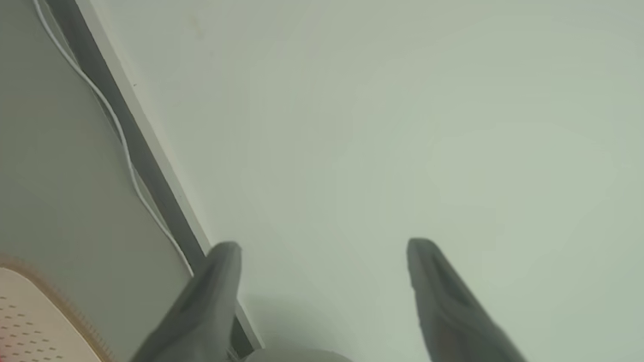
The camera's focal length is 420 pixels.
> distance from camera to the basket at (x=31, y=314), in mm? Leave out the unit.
391
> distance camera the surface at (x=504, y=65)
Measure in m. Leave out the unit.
0.591
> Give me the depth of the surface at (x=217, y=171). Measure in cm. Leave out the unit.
76.0
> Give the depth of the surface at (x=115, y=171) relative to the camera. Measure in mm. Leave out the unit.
720
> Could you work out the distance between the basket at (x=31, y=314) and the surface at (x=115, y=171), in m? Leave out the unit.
0.366
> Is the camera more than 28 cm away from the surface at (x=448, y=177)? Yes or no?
Yes.
